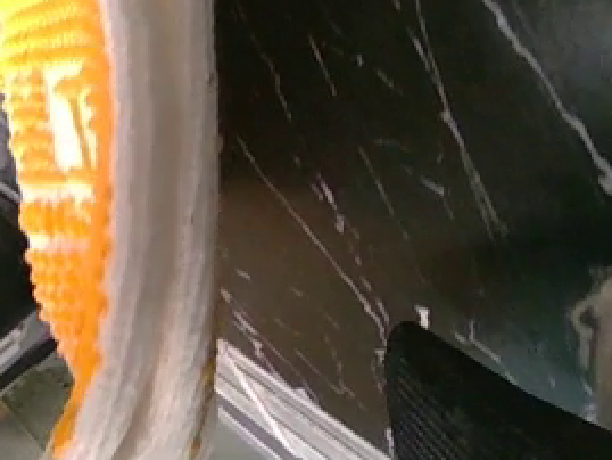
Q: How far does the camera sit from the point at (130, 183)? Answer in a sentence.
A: It's roughly 9.7 centimetres from the lens.
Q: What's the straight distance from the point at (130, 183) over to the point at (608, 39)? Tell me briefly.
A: Close to 5.0 centimetres.
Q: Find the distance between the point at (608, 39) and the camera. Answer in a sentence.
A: It's roughly 8.6 centimetres from the lens.
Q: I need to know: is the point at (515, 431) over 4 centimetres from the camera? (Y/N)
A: Y.
